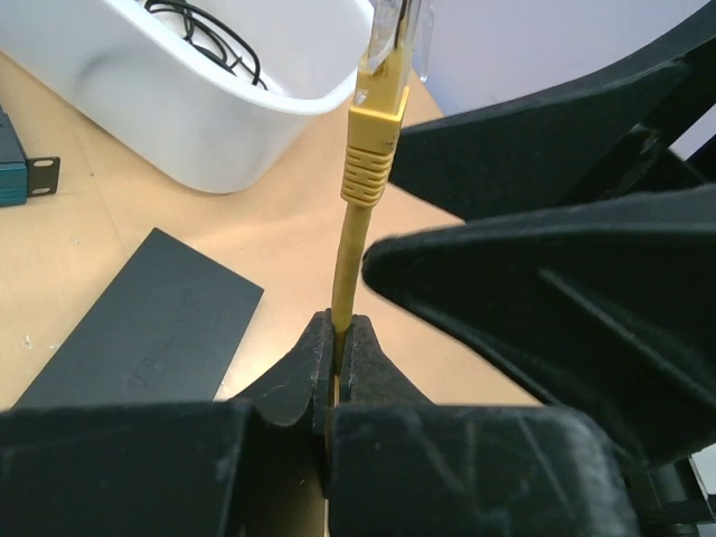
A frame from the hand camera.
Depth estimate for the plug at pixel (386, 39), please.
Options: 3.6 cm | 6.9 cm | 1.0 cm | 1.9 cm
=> 6.9 cm
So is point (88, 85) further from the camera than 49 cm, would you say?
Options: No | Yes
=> No
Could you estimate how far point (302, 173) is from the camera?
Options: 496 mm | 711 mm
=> 496 mm
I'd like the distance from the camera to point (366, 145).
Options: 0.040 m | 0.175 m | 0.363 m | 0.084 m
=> 0.084 m
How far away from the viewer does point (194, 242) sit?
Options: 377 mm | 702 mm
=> 377 mm
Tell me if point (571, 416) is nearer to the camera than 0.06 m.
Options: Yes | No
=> Yes
